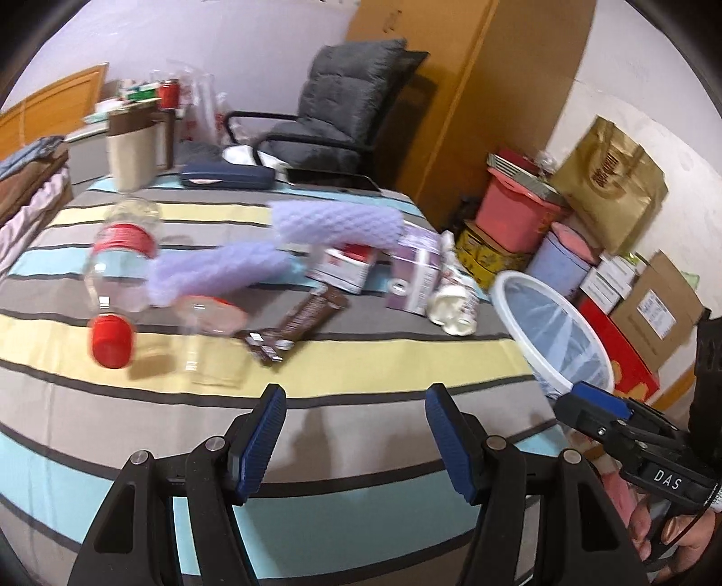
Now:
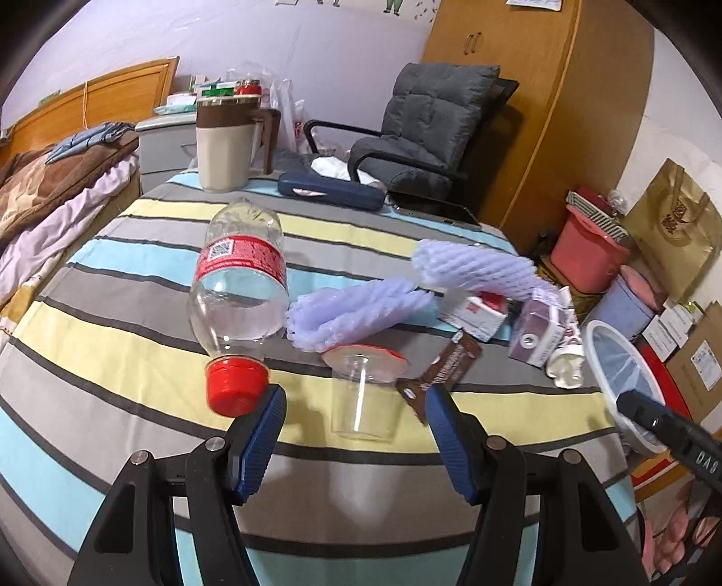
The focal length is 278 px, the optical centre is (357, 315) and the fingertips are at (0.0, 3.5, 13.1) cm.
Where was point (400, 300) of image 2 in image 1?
[246, 259]
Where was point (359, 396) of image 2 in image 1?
[213, 348]
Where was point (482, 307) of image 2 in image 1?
[341, 258]
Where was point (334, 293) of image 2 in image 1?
[176, 257]
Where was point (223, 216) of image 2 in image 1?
[115, 211]
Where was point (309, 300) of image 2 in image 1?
[156, 263]
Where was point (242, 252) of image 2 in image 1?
[116, 236]
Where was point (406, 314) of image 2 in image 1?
[262, 273]
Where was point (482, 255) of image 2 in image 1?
[330, 207]
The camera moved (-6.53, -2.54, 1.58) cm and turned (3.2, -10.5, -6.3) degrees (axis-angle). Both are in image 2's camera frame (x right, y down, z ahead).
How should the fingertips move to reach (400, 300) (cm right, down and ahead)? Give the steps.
Match in image 1: (246, 259)
Lens distortion: small
With the camera's turn undone = (246, 259) rotated by (-3.2, 10.5, 6.3) degrees = (308, 269)
Parallax in x = 308 − 400 = -92 px
Pixels from centre = 308 − 357 = -49 px
Depth = (focal length × move right − pixels from centre × move ahead) / parallax = (278 × (-6.53) − (-49) × 1.58) / (-92) = (-1815.34 − (-77.42)) / (-92) = -1737.92 / (-92) = 18.9 cm
Right of the camera = (x − centre x) × depth / focal length = (400 − 357) × 18.9 / 278 = 2.9 cm
Down from the camera = (y − centre y) × depth / focal length = (300 − 315) × 18.9 / 278 = -1.0 cm
Offset = (right, down, depth) − fingertips = (2.9, -1.0, 18.9) − (0.0, 3.5, 13.1) = (2.9, -4.5, 5.8) cm
Between the fingers? no
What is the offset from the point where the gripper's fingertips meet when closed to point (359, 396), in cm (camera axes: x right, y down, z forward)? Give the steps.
Match in image 1: (213, 348)
Lens distortion: too large to triangulate
Depth ≈ 15.8 cm
Right of the camera = (x − centre x) × depth / focal length = (359 − 357) × 15.8 / 278 = 0.1 cm
Down from the camera = (y − centre y) × depth / focal length = (396 − 315) × 15.8 / 278 = 4.6 cm
Offset = (right, down, depth) − fingertips = (0.1, 4.6, 15.8) − (0.0, 3.5, 13.1) = (0.1, 1.1, 2.7) cm
Between the fingers? no
